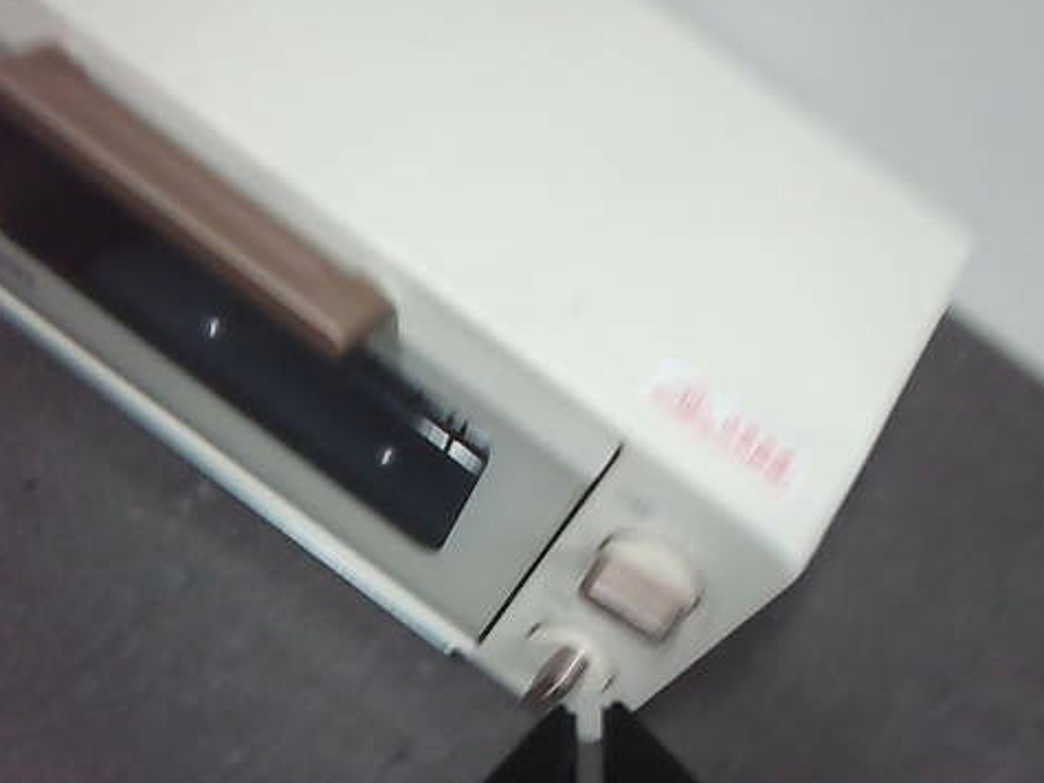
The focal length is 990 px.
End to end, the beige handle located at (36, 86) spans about thirteen centimetres.
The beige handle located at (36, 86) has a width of two centimetres.
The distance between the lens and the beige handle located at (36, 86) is twenty-eight centimetres.
